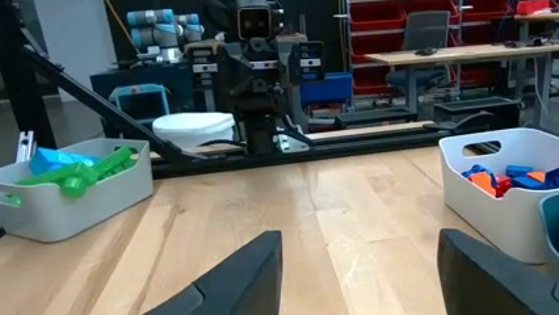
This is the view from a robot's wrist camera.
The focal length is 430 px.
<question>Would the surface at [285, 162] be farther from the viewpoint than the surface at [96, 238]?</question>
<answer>yes</answer>
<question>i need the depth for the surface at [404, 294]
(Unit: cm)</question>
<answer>about 37.0 cm</answer>
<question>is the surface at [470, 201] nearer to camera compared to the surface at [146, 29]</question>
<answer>yes</answer>
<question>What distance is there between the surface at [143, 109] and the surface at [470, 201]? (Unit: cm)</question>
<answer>about 265.2 cm</answer>
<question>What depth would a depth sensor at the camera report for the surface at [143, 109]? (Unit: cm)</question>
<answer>about 285.7 cm</answer>
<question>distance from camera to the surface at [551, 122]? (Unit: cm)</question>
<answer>about 385.2 cm</answer>
